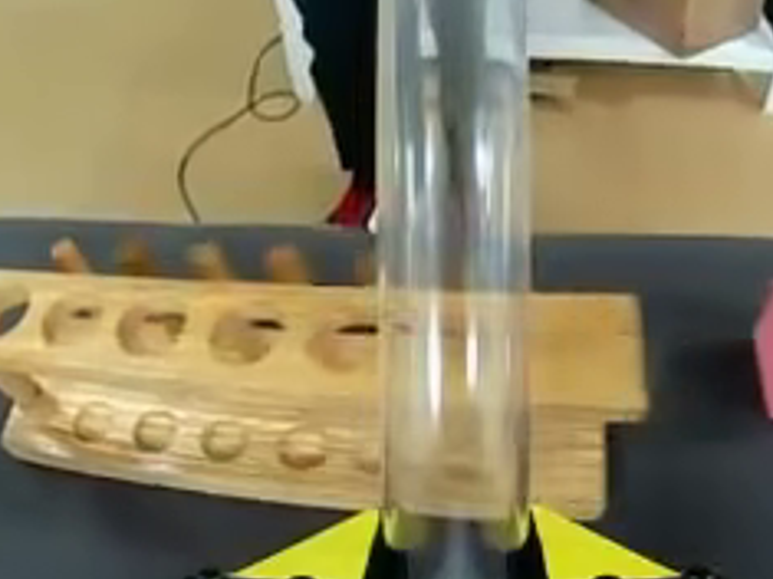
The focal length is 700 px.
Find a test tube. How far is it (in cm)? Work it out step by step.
Position in the image: (452, 87)
Opposite edges: (386, 440), (527, 440)
Apparent size = 527 - 386 = 141 px
Real size: about 2.0 cm
Depth = focal length * real size / apparent size = 700 * 2.0 / 141 = 9.9 cm
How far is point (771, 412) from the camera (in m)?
0.251
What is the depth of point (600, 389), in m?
0.167
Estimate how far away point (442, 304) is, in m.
0.097
